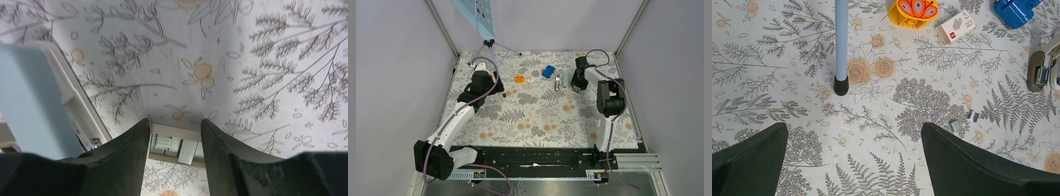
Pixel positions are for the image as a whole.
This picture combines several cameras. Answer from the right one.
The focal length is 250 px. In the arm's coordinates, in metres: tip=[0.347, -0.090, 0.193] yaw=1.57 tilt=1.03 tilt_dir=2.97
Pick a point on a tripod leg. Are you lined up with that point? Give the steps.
Tripod leg: pixel (842, 14)
Spot straight below the gripper: (820, 125)
Error right in the picture ≈ 0.008 m
Error up in the picture ≈ 0.108 m
Picture right, in the arm's axes = (cos(yaw), sin(yaw)) = (cos(1.57), sin(1.57)) = (0.001, 1.000)
Picture up, in the arm's axes = (-sin(yaw), cos(yaw)) = (-1.000, 0.001)
Move = error right · picture right + error up · picture up = 0.008 · (0.001, 1.000) + 0.108 · (-1.000, 0.001) = (-0.108, 0.008) m
Target = tip + move = (0.347, -0.090) + (-0.108, 0.008) = (0.239, -0.082) m
Distance to move = √((-0.108)² + 0.008²) = 0.108 m
Lined up (within 0.02 m)? 0.108 ≥ 0.02, so no
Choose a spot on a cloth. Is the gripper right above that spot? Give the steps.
Cloth: pixel (854, 128)
Spot straight below the gripper: (820, 125)
Error right in the picture ≈ 0.044 m
Error up in the picture ≈ -0.004 m
Picture right, in the arm's axes = (cos(yaw), sin(yaw)) = (cos(1.57), sin(1.57)) = (0.001, 1.000)
Picture up, in the arm's axes = (-sin(yaw), cos(yaw)) = (-1.000, 0.001)
Move = error right · picture right + error up · picture up = 0.044 · (0.001, 1.000) + (-0.004) · (-1.000, 0.001) = (0.004, 0.044) m
Target = tip + move = (0.347, -0.090) + (0.004, 0.044) = (0.351, -0.046) m
Distance to move = √(0.004² + 0.044²) = 0.044 m
Lined up (within 0.02 m)? 0.044 ≥ 0.02, so no
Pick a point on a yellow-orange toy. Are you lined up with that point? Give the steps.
Yellow-orange toy: pixel (913, 9)
Spot straight below the gripper: (820, 125)
Error right in the picture ≈ 0.118 m
Error up in the picture ≈ 0.156 m
Picture right, in the arm's axes = (cos(yaw), sin(yaw)) = (cos(1.57), sin(1.57)) = (0.001, 1.000)
Picture up, in the arm's axes = (-sin(yaw), cos(yaw)) = (-1.000, 0.001)
Move = error right · picture right + error up · picture up = 0.118 · (0.001, 1.000) + 0.156 · (-1.000, 0.001) = (-0.156, 0.118) m
Target = tip + move = (0.347, -0.090) + (-0.156, 0.118) = (0.191, 0.028) m
Distance to move = √((-0.156)² + 0.118²) = 0.196 m
Lined up (within 0.02 m)? 0.196 ≥ 0.02, so no
